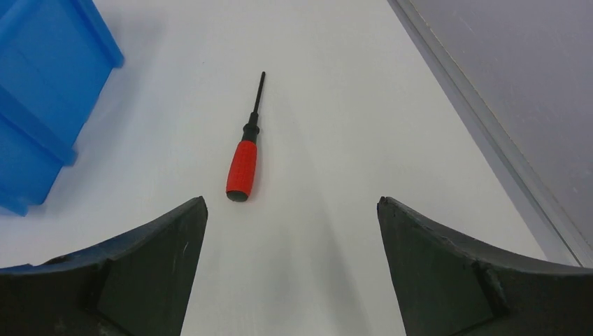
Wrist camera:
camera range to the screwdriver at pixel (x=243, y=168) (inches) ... 10.5
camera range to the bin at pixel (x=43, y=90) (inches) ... 9.9
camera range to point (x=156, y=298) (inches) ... 3.8
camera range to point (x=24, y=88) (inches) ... 9.2
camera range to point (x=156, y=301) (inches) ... 3.8
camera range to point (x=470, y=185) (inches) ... 11.0
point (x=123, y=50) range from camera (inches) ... 14.4
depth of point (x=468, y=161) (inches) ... 11.5
